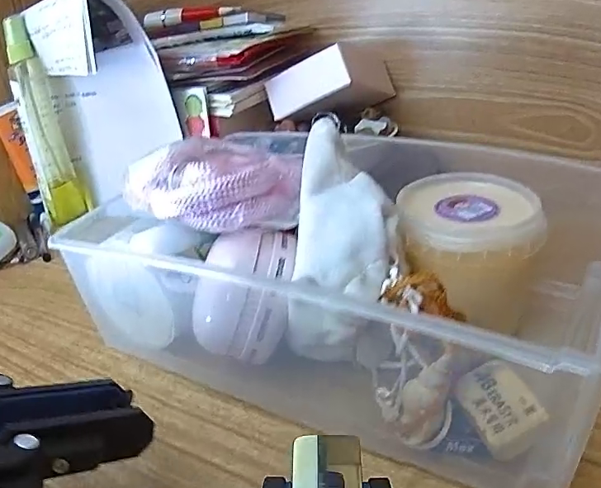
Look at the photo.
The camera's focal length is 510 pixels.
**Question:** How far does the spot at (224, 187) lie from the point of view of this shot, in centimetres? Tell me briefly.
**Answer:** About 21.0cm from the camera.

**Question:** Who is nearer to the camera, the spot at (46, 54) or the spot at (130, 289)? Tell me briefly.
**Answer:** the spot at (130, 289)

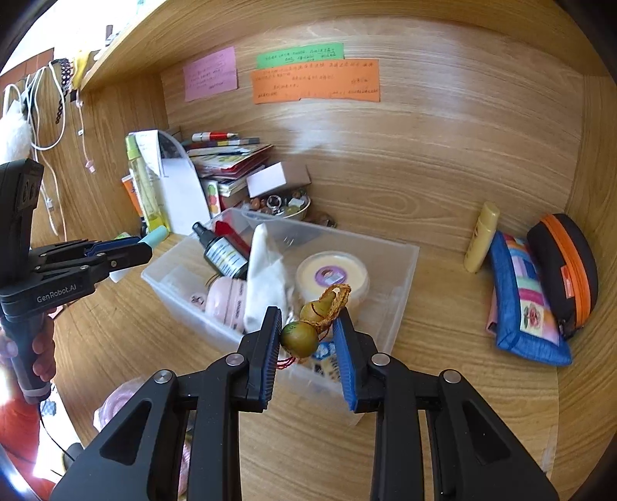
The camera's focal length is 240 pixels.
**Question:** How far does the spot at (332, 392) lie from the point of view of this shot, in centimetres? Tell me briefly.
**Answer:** About 13.1cm from the camera.

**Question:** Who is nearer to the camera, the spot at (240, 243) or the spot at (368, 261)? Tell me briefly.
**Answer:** the spot at (368, 261)

